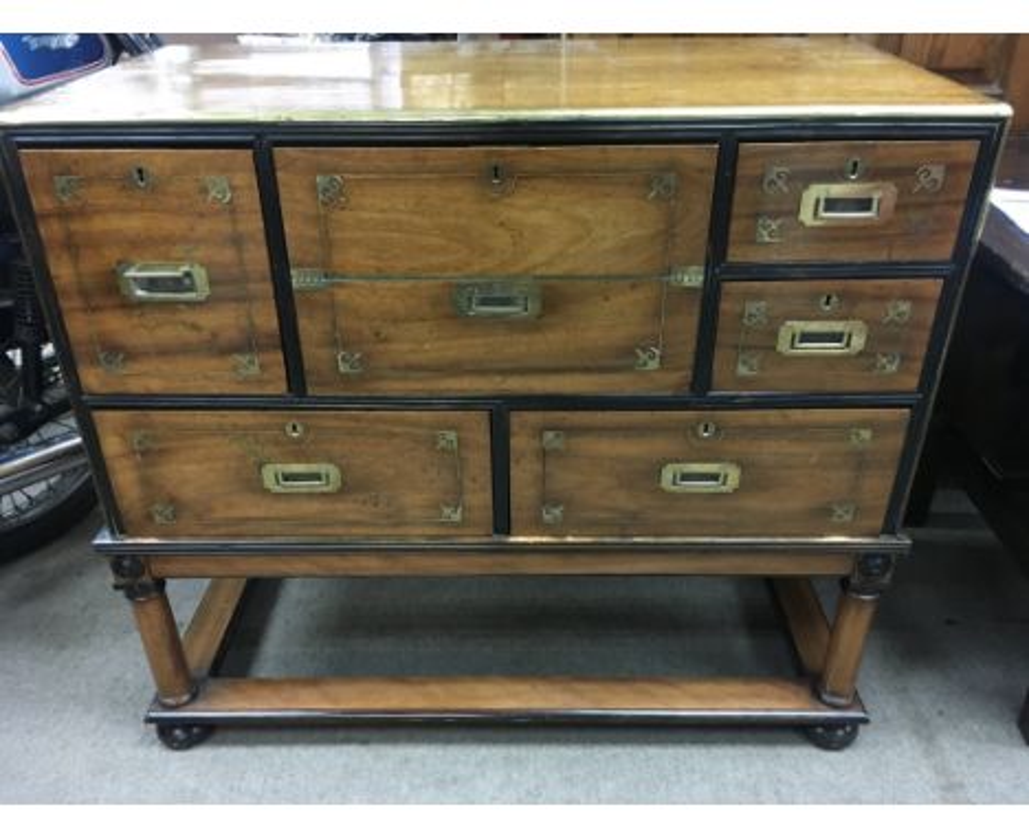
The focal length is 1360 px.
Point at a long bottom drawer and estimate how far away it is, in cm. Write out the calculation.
Position in the image: (704, 471)
Edges: (515, 476), (893, 467)
Size in the image = √((893 - 515)² + (476 - 467)²) = 378 px
Real size ≈ 45.9 cm
Distance = focal length × real size / size in the image = 1360 × 45.9 / 378 = 165.1 cm
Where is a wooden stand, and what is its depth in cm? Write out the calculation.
Position in the image: (511, 700)
Edges: (155, 680), (854, 680)
Size in the image = 854 - 155 = 699 px
Real size ≈ 95.0 cm
Distance = focal length × real size / size in the image = 1360 × 95.0 / 699 = 184.8 cm
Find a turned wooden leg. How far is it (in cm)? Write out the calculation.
Position in the image: (852, 630)
Edges: (830, 704), (876, 555)
Size in the image = √((876 - 830)² + (704 - 555)²) = 156 px
Real size ≈ 20.3 cm
Distance = focal length × real size / size in the image = 1360 × 20.3 / 156 = 177.0 cm
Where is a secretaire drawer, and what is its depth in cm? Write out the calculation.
Position in the image: (495, 269)
Edges: (293, 269), (702, 264)
Size in the image = √((702 - 293)² + (269 - 264)²) = 409 px
Real size ≈ 45.9 cm
Distance = focal length × real size / size in the image = 1360 × 45.9 / 409 = 152.6 cm
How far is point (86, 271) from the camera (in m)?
1.530
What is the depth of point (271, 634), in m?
2.065
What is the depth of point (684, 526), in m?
1.688
